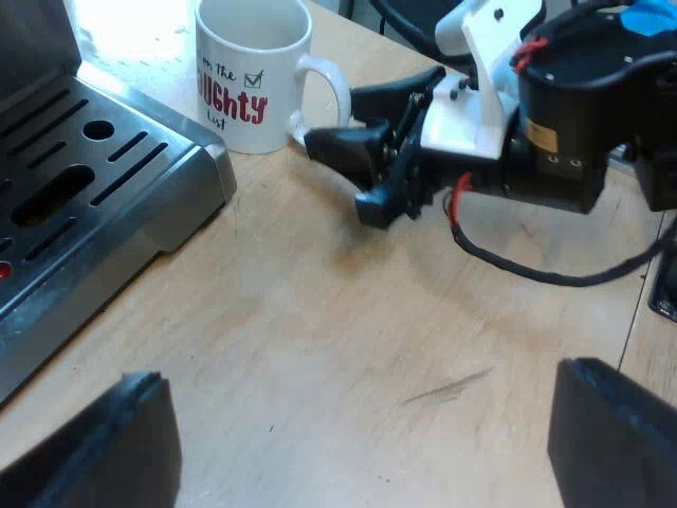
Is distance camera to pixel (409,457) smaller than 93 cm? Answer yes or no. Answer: yes
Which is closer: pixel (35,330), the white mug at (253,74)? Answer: That would be pixel (35,330).
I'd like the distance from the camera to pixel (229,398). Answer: 37.5 cm or so.
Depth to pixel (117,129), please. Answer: Looks like 40.8 cm.
